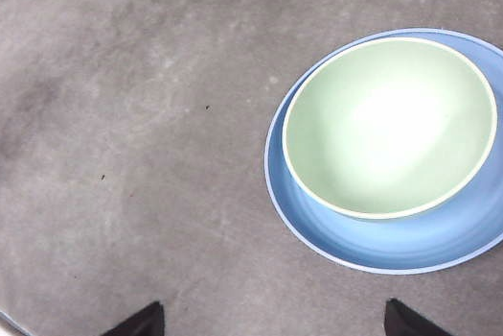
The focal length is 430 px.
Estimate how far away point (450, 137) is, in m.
0.310
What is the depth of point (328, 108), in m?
0.338
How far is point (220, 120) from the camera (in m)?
0.404
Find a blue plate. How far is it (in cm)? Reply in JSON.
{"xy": [440, 238], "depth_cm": 30.1}
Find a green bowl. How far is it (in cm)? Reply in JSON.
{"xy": [391, 125], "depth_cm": 34.6}
